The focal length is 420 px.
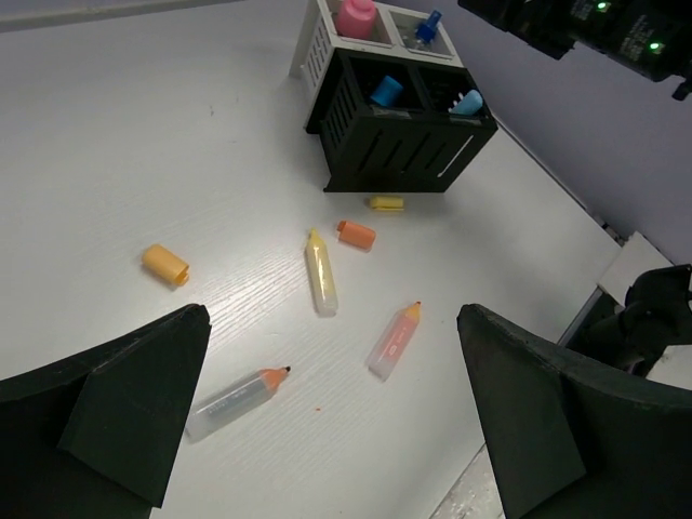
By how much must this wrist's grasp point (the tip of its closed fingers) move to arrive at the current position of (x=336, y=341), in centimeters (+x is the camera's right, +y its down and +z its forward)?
(-0.7, 6.3, 29.4)

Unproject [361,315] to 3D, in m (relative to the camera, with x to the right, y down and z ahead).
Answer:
(0.014, 0.055, 0.468)

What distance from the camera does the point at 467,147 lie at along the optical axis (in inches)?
20.81

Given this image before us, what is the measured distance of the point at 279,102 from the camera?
0.59 m

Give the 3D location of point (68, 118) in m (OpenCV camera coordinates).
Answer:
(-0.307, -0.161, 0.458)

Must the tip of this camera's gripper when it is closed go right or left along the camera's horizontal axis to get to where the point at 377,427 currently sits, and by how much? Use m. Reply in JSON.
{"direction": "right", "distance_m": 0.034}

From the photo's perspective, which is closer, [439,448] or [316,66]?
[439,448]

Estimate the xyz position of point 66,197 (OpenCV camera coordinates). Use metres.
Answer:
(-0.280, -0.068, 0.414)

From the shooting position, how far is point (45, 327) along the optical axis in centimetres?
35.4

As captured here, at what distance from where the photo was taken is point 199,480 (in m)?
0.34

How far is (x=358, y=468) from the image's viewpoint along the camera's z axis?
38.9cm

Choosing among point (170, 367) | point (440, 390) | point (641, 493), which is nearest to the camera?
point (641, 493)

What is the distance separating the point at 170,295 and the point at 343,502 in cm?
24.7

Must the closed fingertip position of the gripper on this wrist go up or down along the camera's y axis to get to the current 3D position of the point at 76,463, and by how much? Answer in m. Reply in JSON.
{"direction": "down", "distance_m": 0.021}

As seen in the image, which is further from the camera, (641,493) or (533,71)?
(533,71)

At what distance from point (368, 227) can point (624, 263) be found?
1.472ft

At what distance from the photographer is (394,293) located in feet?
1.64

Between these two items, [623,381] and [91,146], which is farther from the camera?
[91,146]

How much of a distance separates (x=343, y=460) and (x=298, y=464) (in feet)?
0.14

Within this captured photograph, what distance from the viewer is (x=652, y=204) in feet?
2.32

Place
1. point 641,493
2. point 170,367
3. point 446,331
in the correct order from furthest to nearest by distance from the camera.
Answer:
point 446,331
point 170,367
point 641,493

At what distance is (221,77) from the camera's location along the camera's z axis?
0.57 metres

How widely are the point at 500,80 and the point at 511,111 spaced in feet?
0.20

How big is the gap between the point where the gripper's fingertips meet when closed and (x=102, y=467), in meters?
0.08

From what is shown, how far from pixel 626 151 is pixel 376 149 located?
18.99 inches

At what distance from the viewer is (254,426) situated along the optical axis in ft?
1.23

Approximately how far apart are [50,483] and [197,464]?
310 mm
